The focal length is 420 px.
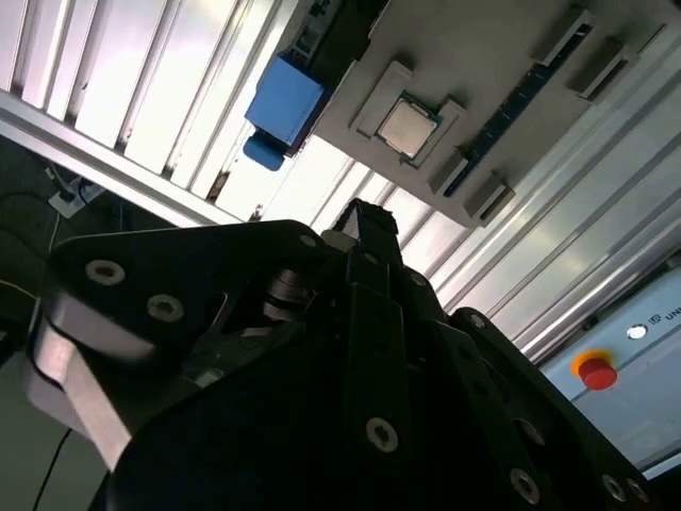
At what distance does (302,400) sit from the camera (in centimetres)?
7.2

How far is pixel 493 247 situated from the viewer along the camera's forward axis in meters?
0.37

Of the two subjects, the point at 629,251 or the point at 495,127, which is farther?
the point at 629,251

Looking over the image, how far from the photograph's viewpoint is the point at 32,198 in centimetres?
126.1

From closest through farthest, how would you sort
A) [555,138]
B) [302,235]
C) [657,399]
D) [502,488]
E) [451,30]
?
1. [502,488]
2. [302,235]
3. [451,30]
4. [555,138]
5. [657,399]

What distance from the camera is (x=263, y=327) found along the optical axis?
0.10 m

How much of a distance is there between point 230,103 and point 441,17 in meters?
0.16

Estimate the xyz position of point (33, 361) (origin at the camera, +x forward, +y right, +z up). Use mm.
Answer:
(77, -57, -20)

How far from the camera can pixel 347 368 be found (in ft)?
0.24

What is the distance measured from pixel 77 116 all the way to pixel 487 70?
310 millimetres

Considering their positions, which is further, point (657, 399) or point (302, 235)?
point (657, 399)

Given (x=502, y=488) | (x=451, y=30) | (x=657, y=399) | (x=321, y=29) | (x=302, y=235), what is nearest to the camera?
(x=502, y=488)

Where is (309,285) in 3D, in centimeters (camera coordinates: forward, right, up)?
(11.0, -0.8, -0.8)

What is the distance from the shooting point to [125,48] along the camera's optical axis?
0.30 m

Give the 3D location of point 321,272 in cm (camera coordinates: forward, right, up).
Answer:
(11.0, -0.4, -0.5)

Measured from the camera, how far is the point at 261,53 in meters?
0.30

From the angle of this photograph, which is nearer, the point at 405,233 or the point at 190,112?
the point at 190,112

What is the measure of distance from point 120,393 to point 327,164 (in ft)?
0.95

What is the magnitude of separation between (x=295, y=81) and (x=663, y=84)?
0.29m

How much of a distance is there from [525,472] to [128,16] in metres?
0.34

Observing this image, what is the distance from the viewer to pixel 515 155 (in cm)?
32.1

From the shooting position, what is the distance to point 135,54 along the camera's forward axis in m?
0.30

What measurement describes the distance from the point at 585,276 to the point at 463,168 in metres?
0.18
